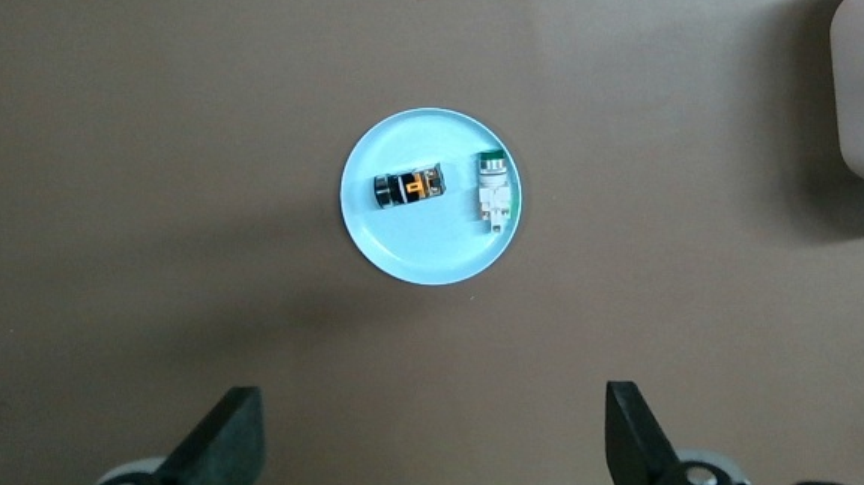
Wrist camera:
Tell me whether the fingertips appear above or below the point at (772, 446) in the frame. Above.
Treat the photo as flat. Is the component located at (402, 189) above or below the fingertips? Above.
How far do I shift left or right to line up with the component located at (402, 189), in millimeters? Left: 63 millimeters.
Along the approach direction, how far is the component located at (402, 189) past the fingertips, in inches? Approx. 16.3 inches.
